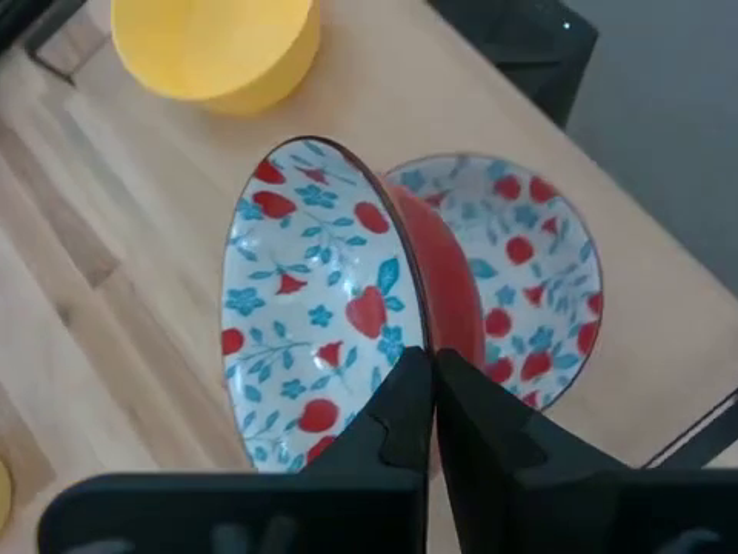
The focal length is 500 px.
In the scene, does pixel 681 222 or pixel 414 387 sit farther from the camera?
pixel 681 222

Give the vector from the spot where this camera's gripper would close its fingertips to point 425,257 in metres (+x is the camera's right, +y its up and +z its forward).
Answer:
(-0.001, 0.024, 0.007)

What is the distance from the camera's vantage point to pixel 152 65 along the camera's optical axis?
0.925ft

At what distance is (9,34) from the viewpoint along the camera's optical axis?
0.549m

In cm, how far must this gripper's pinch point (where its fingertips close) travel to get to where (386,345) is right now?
4.9

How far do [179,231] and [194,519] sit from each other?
47.2 centimetres

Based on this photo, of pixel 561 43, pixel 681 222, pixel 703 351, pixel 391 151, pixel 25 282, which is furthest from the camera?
pixel 681 222

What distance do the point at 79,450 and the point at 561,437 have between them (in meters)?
0.516

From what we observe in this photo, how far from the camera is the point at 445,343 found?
0.111m

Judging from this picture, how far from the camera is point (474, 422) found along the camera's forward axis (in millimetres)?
73

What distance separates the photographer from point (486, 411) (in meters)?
0.075

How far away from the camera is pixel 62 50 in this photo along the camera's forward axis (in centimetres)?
53.8

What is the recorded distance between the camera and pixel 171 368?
18.01 inches

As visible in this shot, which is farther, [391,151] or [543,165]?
[391,151]

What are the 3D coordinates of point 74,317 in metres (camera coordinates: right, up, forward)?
(-0.284, -0.039, 0.488)

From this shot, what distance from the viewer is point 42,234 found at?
1.674ft

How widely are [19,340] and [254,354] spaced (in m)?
0.446

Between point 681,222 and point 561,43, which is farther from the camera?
point 681,222

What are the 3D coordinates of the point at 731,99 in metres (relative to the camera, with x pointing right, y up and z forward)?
(0.849, 0.417, 1.142)

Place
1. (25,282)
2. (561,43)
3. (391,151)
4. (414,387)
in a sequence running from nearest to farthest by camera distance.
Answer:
(414,387) → (391,151) → (25,282) → (561,43)

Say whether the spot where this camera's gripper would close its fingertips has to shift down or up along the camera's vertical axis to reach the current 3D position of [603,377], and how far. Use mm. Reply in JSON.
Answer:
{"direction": "down", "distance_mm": 30}

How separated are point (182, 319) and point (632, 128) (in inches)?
45.45

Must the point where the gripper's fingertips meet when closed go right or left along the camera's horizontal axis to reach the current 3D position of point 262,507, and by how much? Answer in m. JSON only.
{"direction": "left", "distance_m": 0.021}

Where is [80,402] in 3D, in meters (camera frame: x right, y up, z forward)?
(-0.270, -0.117, 0.473)

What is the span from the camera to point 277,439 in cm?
16.1

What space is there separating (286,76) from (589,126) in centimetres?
113.2

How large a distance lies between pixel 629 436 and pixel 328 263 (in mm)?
175
